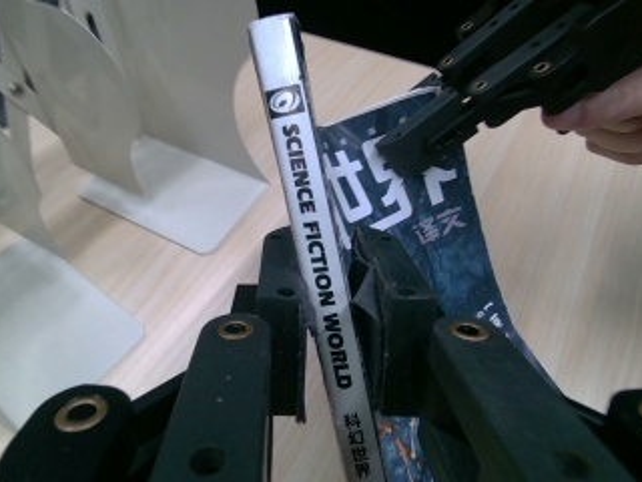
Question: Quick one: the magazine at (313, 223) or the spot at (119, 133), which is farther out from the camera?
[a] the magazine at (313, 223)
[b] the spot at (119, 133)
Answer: [b] the spot at (119, 133)

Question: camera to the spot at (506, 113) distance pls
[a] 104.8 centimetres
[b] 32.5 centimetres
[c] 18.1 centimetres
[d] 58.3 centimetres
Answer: [c] 18.1 centimetres

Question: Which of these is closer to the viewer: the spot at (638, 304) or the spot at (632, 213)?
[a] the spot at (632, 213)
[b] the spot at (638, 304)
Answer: [b] the spot at (638, 304)

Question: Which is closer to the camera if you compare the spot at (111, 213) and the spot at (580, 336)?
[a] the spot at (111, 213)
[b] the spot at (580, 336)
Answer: [b] the spot at (580, 336)

